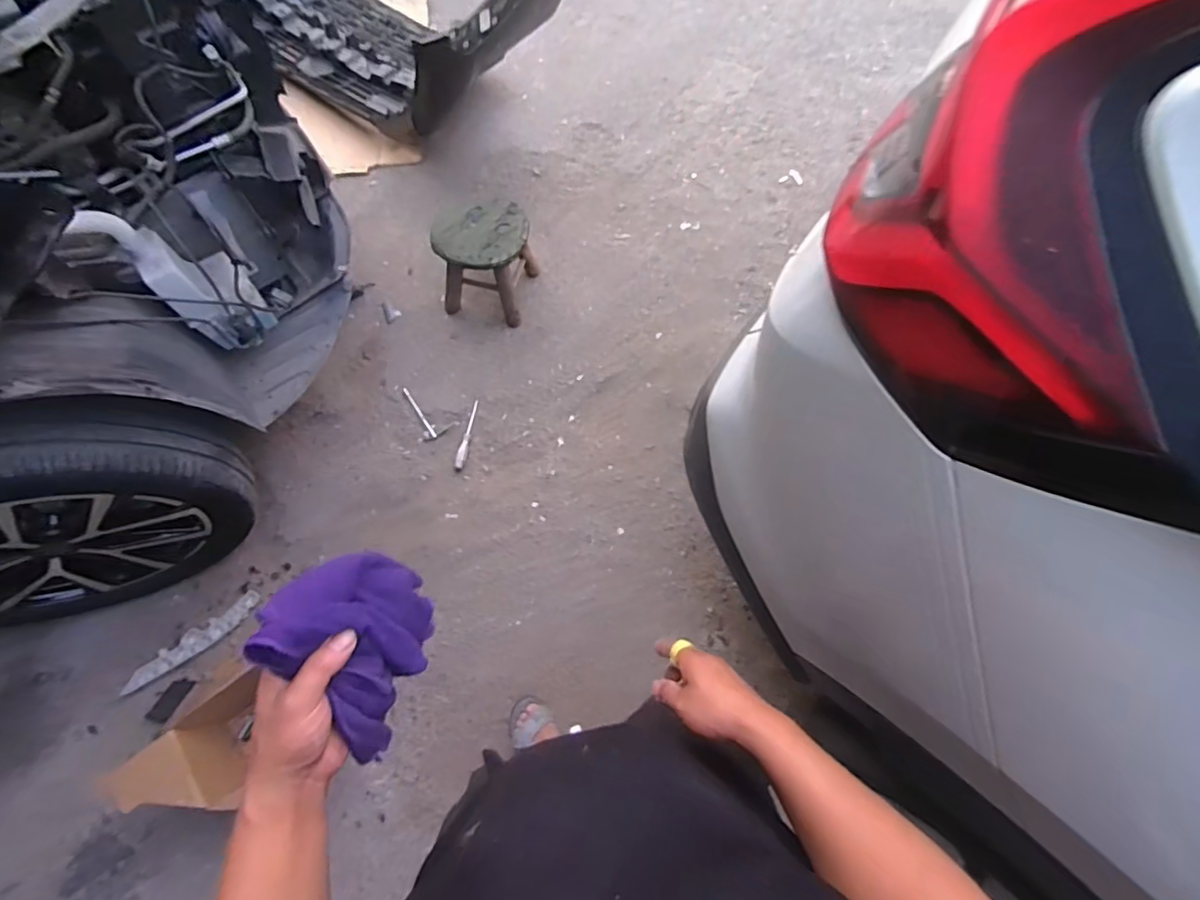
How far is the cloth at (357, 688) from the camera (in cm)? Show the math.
Edges: (257, 612), (391, 735)
Actual span ≈ 14.4 cm
Span in the image = √((391 - 257)² + (735 - 612)²) = 182 px
Focal length ≈ 540 px
Distance from the camera = focal length × actual span / span in the image = 540 × 14.4 / 182 = 42.7 cm
